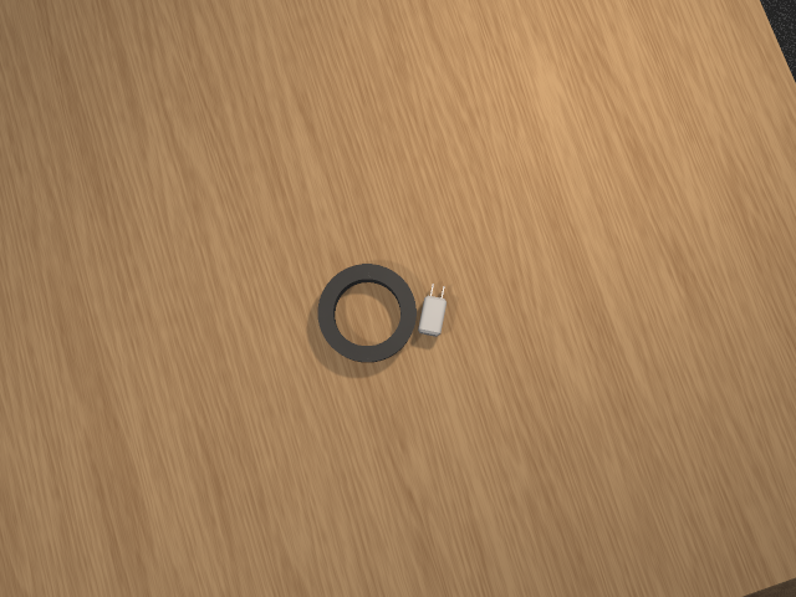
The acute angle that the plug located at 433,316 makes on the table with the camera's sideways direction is 78 degrees.
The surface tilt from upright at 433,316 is 90 degrees.
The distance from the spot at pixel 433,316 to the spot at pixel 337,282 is 115 millimeters.
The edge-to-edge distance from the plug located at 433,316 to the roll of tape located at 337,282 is 5 millimeters.
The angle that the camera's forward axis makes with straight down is 8 degrees.
